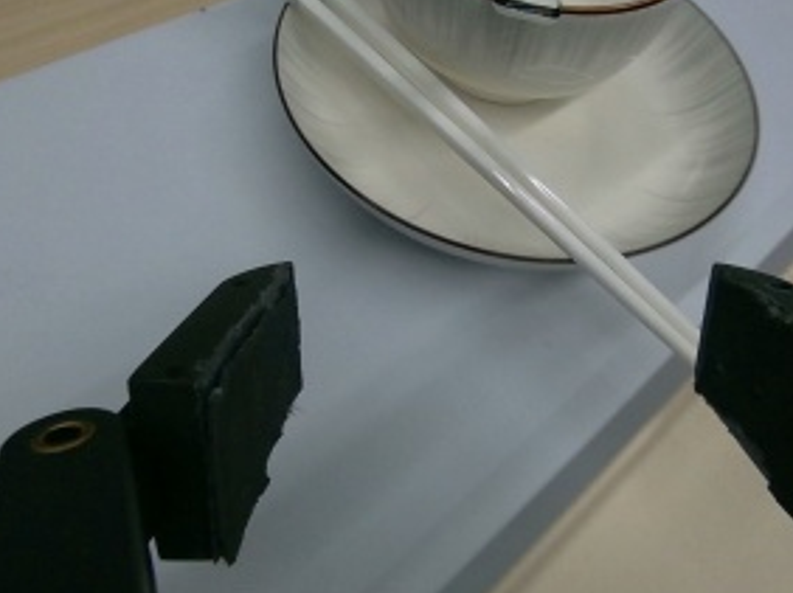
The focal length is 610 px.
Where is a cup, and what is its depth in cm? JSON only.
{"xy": [558, 29], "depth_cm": 18.0}
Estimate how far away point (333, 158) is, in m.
0.212
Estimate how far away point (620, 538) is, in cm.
17.0
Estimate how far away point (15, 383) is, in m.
0.172
